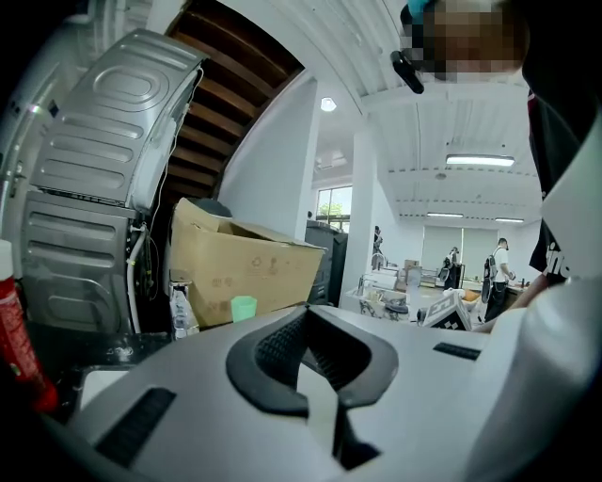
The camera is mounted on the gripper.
[request] Which of the two, pixel <227, 319> or pixel <381, 121>, is further from the camera?
[1] pixel <227, 319> [2] pixel <381, 121>
[reply] 2
[request] Which of the two, pixel <240, 231> or pixel <276, 118>, is further from the camera?
[1] pixel <240, 231> [2] pixel <276, 118>
[reply] 2
[request] Which of the two, pixel <276, 217> or pixel <197, 176>, is further from the camera?
[1] pixel <276, 217> [2] pixel <197, 176>
[reply] 2
[request] Determine whether pixel <324, 119> is positioned at a distance of less than 500 centimetres from the camera.
[1] Yes [2] No
[reply] 1
[request] Judging from the image, how far is pixel <197, 176> from pixel <276, 217>?
[1] 263 centimetres [2] 153 centimetres [3] 451 centimetres
[reply] 2
[request] Let me check the distance from pixel <381, 121> to pixel <227, 319>.
[1] 266 centimetres [2] 138 centimetres
[reply] 1
[request] Distance, pixel <240, 231> to pixel <276, 118>?
[1] 135 centimetres [2] 77 centimetres [3] 235 centimetres [4] 44 centimetres
[reply] 1
